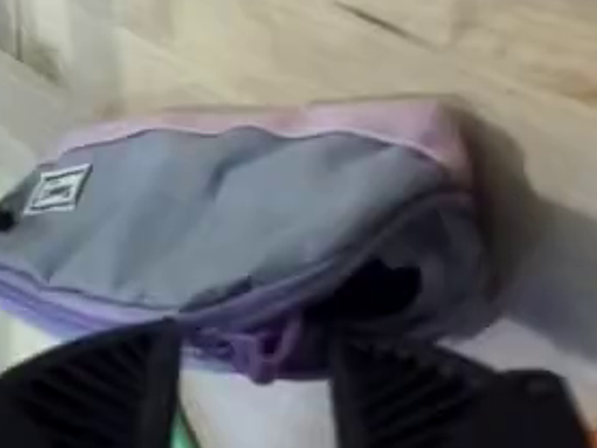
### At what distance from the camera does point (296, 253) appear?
About 217 millimeters

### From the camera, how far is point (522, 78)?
About 233 millimeters

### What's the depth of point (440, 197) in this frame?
About 231 millimeters

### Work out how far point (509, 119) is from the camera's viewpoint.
About 239 millimeters

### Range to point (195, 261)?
About 230 millimeters

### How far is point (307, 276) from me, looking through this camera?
About 212 millimeters

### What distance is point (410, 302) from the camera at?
About 232 millimeters

